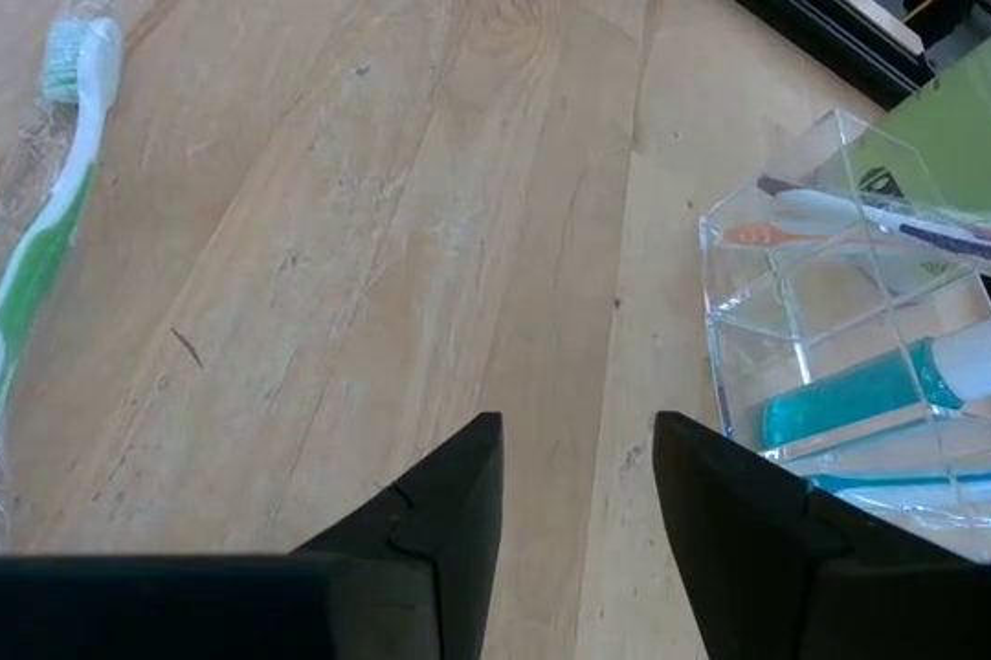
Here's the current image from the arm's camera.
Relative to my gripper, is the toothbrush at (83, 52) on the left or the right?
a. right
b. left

b.

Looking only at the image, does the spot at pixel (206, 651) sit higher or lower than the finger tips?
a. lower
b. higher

a.

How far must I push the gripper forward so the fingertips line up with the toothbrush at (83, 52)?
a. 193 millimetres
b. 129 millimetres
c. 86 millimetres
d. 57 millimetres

c.

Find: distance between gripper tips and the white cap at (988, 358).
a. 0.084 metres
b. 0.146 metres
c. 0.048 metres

b.

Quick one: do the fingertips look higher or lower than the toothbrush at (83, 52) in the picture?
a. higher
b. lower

b.

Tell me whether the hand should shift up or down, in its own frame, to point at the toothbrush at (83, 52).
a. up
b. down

a.

